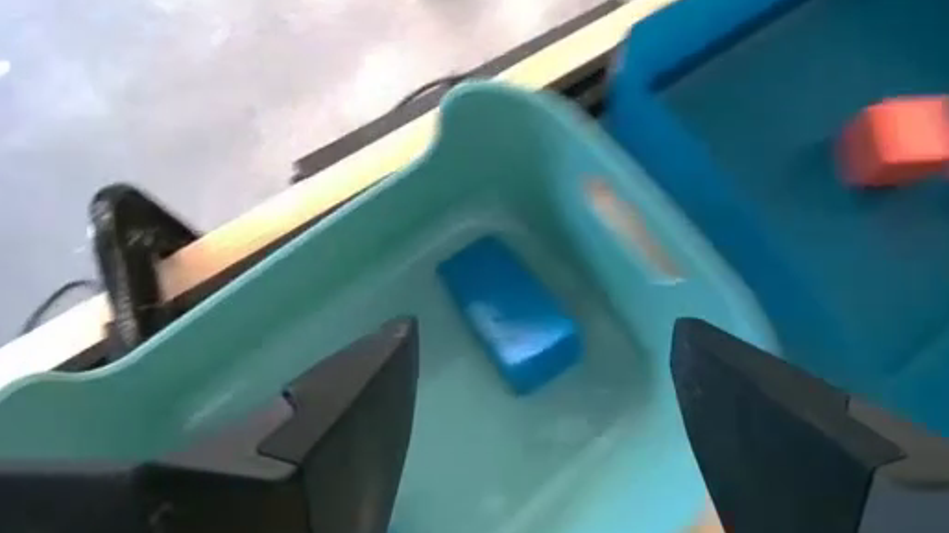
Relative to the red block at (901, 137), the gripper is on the left.
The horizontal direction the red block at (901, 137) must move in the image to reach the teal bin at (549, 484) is left.
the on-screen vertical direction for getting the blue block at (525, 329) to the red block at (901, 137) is up
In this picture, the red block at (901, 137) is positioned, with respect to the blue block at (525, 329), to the right.
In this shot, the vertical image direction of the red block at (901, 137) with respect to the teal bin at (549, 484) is up.
